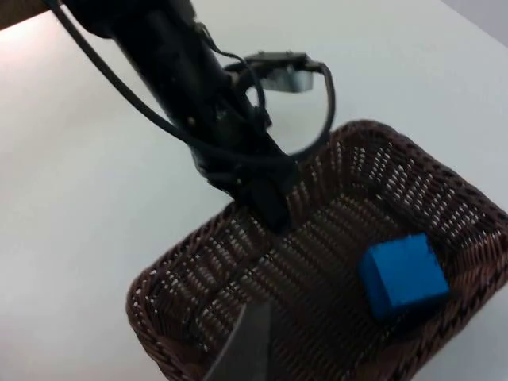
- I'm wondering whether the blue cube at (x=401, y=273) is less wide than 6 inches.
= yes
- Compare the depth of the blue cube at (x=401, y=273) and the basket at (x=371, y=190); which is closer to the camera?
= blue cube
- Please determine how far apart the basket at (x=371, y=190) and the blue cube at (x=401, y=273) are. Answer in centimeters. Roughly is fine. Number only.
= 12
